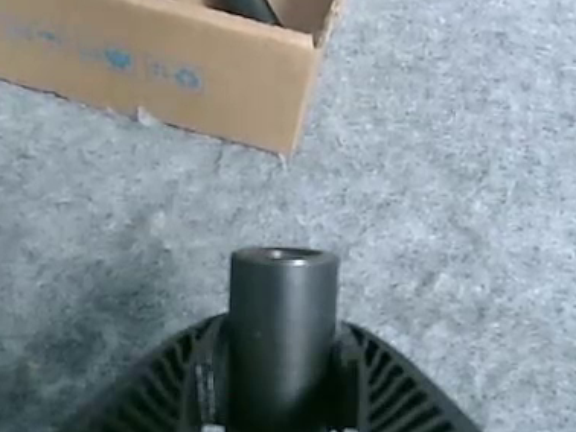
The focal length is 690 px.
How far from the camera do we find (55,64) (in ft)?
0.736

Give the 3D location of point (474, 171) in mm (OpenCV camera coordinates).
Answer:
(66, -16, 241)

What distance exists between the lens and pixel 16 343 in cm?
18.6

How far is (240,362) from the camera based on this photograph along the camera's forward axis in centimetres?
11.6

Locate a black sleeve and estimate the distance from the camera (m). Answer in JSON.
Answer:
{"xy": [282, 297], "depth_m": 0.113}

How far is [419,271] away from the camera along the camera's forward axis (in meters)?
0.214

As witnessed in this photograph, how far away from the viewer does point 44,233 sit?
8.11 inches

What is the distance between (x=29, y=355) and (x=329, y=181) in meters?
0.105

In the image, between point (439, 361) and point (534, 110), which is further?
point (534, 110)

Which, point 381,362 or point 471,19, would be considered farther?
point 471,19

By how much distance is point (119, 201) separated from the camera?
0.708ft

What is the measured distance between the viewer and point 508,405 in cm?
19.1

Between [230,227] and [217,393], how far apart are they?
0.105 meters

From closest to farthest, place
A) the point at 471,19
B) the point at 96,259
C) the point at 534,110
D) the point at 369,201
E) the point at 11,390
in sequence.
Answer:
the point at 11,390 → the point at 96,259 → the point at 369,201 → the point at 534,110 → the point at 471,19

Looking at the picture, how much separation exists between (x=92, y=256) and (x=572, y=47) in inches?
8.39

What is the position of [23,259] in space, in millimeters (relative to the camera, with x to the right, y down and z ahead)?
(-75, 12, 200)

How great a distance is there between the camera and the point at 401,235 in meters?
0.221

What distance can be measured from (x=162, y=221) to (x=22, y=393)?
6.2 centimetres
